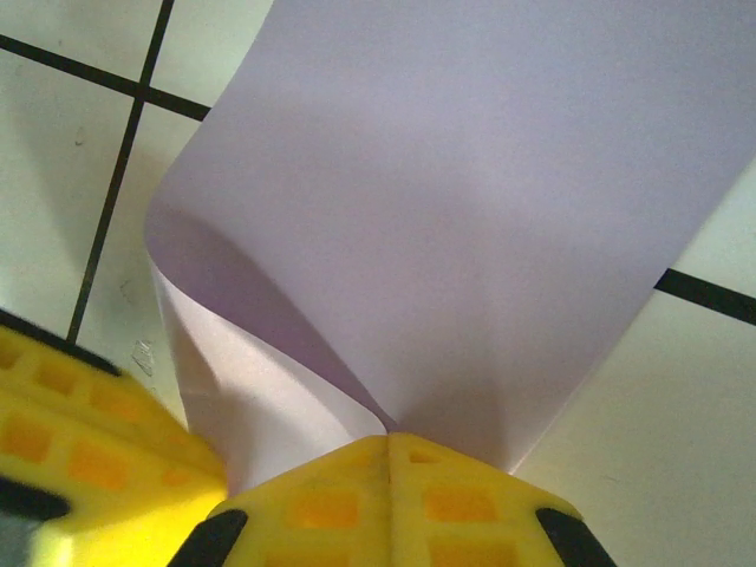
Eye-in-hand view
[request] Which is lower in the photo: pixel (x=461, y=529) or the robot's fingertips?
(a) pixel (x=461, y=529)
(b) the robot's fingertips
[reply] a
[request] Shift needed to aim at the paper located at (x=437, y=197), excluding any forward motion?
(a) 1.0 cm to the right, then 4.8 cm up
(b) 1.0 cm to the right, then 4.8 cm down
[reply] a
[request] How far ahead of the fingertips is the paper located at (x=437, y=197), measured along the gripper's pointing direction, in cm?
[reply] 2.1 cm
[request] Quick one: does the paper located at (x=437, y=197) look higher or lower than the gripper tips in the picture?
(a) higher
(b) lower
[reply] a
